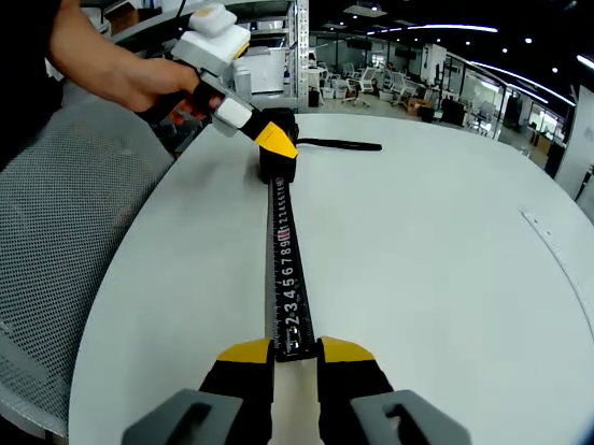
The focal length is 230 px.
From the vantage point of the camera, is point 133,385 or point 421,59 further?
point 421,59

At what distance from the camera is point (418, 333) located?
0.132 metres

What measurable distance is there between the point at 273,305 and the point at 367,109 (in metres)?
4.357

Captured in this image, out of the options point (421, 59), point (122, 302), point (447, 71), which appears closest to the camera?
point (122, 302)

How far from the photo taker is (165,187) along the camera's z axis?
0.289 metres

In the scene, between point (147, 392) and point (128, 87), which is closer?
point (147, 392)

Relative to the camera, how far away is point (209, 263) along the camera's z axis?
185mm

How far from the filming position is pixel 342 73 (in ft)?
15.360

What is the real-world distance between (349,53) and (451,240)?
19.903 feet

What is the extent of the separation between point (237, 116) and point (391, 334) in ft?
0.739

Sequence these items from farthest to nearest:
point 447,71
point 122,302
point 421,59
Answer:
1. point 421,59
2. point 447,71
3. point 122,302

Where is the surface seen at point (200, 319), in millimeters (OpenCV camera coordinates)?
(-70, 70, 144)

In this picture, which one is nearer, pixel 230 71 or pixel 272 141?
pixel 272 141

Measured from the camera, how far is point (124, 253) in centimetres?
19.2

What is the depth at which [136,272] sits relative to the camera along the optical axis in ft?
0.570

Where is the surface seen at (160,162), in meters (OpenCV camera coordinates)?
(-0.237, -0.107, 0.340)

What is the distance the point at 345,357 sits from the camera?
8.2 centimetres

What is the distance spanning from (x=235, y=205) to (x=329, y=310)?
155mm

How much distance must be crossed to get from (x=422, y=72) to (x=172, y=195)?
6270 mm

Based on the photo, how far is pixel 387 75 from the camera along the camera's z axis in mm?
4106

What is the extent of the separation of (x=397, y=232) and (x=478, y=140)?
0.659 m

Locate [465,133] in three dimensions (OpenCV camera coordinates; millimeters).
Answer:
(565, -307, 575)

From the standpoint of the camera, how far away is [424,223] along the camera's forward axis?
22.3 centimetres
